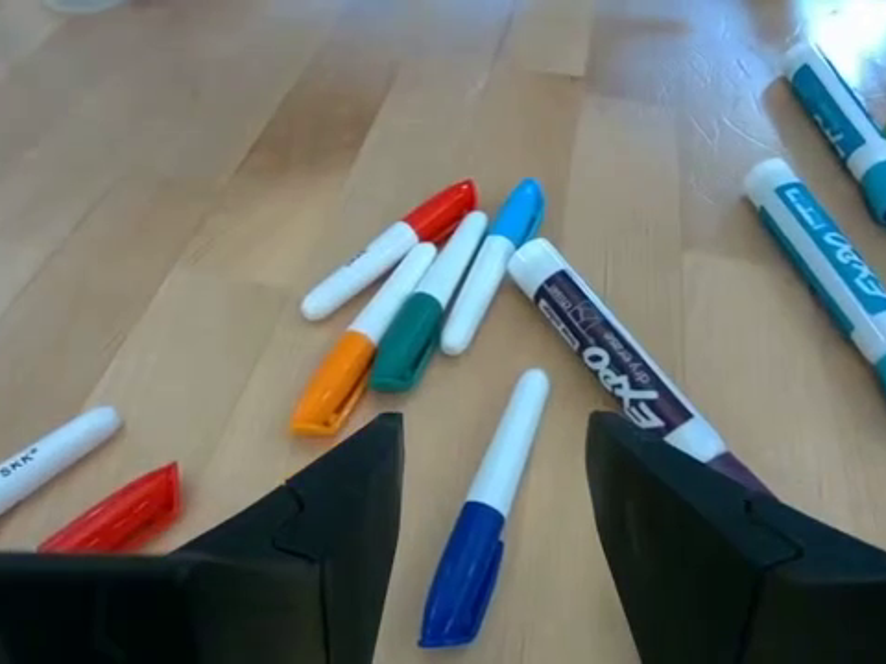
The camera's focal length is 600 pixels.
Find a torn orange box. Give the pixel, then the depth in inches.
Not in the image.
